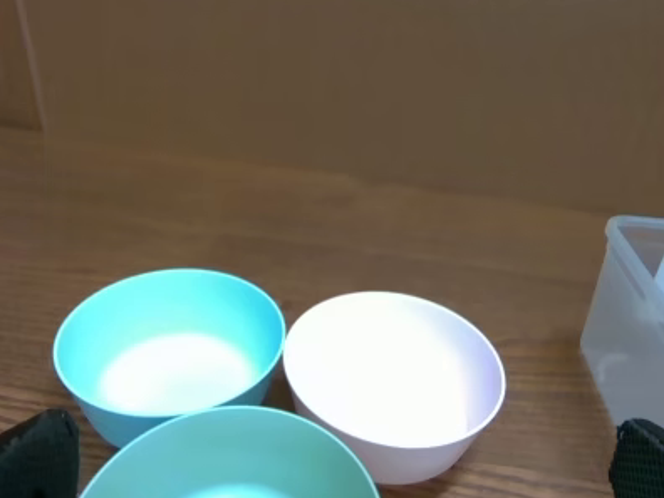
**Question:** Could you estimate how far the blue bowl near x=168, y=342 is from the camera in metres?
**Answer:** 0.347 meters

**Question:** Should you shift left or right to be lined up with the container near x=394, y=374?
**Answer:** right

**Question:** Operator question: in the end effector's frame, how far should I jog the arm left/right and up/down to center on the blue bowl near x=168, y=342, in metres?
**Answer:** left by 0.116 meters and down by 0.137 meters

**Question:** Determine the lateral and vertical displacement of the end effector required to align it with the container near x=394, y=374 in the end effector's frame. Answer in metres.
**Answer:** right by 0.028 meters and down by 0.151 meters

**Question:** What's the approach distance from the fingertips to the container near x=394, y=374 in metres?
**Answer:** 0.201 meters

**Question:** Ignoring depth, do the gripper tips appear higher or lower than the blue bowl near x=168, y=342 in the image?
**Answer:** lower

